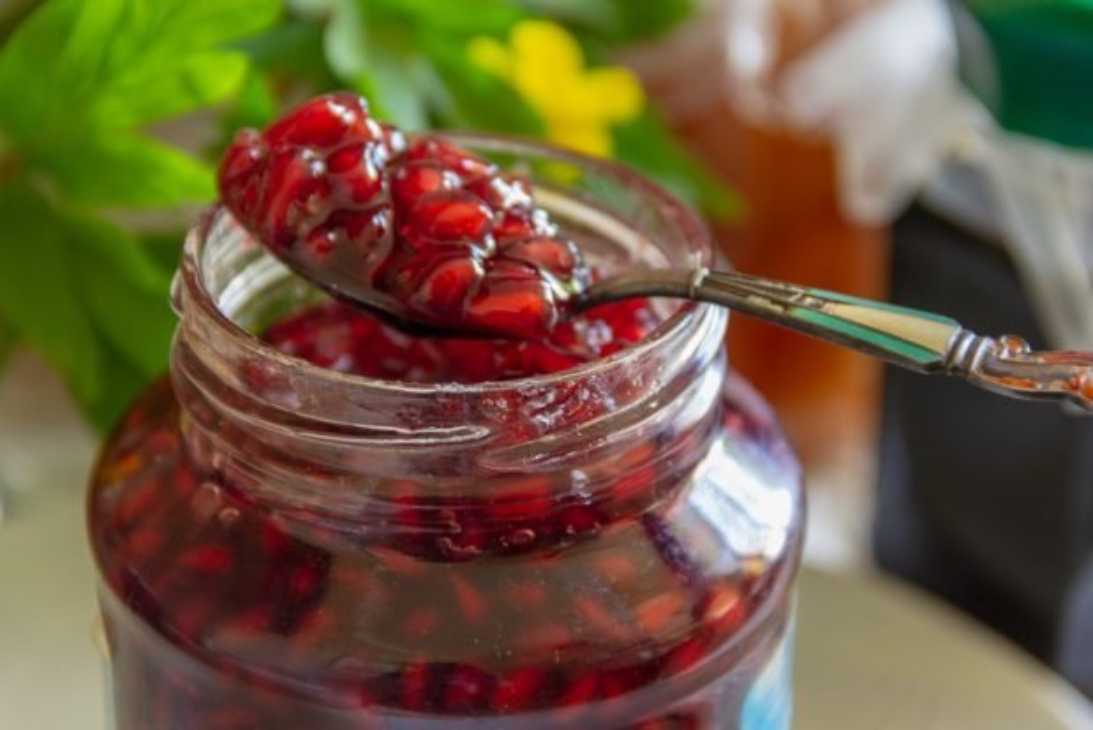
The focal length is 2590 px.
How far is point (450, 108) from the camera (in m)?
0.452
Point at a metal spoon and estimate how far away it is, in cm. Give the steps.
Pixel: (813, 318)
Opposite edges: (298, 261), (1088, 360)
Apparent span = √((1088 − 298)² + (360 − 261)²) = 796 px
Physical span ≈ 9.5 cm
Distance = focal length × physical span ÷ apparent span = 2590 × 9.5 ÷ 796 = 30.9 cm
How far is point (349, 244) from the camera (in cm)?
32.8
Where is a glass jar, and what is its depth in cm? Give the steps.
Pixel: (448, 517)
Opposite edges: (94, 528), (797, 501)
Apparent span = √((797 − 94)² + (528 − 501)²) = 704 px
Physical span ≈ 8.6 cm
Distance = focal length × physical span ÷ apparent span = 2590 × 8.6 ÷ 704 = 31.6 cm
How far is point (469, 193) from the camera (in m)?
0.329
